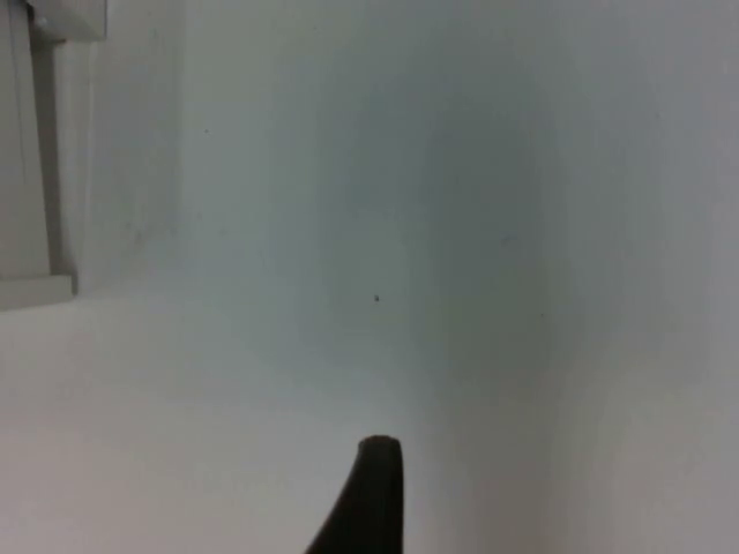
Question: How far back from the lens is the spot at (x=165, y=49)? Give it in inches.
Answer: 13.0in

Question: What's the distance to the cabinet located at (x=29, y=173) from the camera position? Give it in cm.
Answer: 30.3cm

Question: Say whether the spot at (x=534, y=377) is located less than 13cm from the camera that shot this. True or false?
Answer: false

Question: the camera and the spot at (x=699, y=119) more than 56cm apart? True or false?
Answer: false

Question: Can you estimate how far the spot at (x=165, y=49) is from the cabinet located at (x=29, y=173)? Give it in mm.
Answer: 85mm

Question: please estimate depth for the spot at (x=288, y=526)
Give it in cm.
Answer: 31.5cm

